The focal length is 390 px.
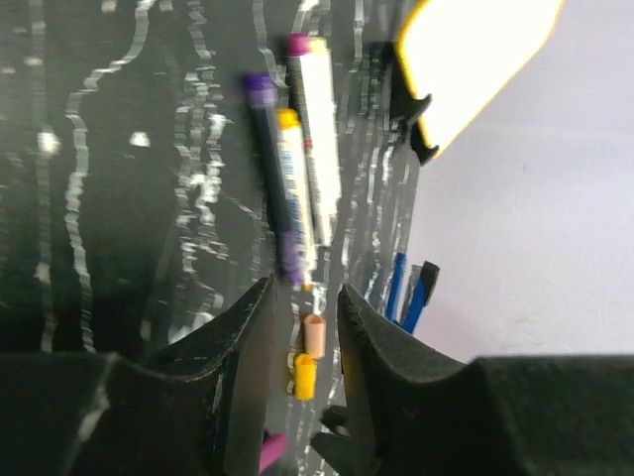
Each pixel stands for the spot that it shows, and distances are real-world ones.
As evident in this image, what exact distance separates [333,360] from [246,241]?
21.0 centimetres

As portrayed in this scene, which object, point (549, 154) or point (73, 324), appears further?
point (549, 154)

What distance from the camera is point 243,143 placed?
16.0 centimetres

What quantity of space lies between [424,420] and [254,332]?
0.057m

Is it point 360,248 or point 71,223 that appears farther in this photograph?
point 360,248

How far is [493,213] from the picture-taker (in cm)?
62.3

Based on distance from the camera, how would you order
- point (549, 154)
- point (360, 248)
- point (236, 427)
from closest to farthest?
point (236, 427), point (360, 248), point (549, 154)

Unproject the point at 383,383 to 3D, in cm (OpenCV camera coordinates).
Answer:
(1.1, 2.1, 5.8)

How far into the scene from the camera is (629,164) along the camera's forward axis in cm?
54.4

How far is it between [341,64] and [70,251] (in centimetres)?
20.0

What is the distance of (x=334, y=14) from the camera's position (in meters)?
0.221

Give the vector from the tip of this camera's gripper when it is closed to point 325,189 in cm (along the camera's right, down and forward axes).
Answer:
(1.1, -4.9, 7.9)

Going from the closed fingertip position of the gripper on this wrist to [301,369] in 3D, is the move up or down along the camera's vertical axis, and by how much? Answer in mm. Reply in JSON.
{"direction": "down", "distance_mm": 67}

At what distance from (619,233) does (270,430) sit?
58.8 centimetres

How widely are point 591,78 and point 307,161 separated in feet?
1.840

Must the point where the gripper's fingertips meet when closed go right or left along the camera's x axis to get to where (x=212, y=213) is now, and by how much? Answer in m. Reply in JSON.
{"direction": "left", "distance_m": 0.036}

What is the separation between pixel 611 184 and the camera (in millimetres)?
555

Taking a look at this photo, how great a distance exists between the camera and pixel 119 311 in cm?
11.6

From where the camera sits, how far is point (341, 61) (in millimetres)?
241

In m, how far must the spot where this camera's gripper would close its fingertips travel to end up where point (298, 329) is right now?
0.114

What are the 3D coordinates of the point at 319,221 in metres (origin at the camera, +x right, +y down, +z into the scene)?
(0.006, -0.012, 0.240)

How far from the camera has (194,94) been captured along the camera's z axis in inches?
5.09

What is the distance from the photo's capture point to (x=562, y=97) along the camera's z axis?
566 mm

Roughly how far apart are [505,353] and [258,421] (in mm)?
656

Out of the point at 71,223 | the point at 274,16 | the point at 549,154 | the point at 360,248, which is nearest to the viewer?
the point at 71,223

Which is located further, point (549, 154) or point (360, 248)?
point (549, 154)

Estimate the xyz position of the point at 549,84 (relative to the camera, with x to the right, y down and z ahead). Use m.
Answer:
(0.356, -0.232, 0.570)
